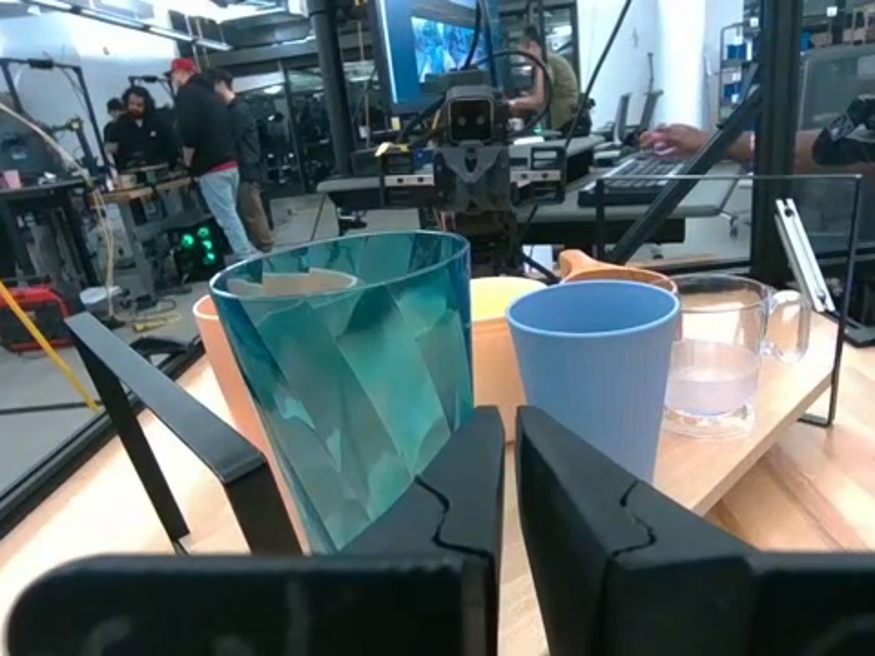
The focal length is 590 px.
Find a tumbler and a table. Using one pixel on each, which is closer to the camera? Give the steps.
Tumbler: pixel (352, 394), depth ~ 18.1 cm
Table: pixel (144, 190), depth ~ 407.9 cm
Depths: 18.1 < 407.9
Closer to the camera: tumbler
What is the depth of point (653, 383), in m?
0.268
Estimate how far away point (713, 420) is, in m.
0.366
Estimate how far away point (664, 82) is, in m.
3.844
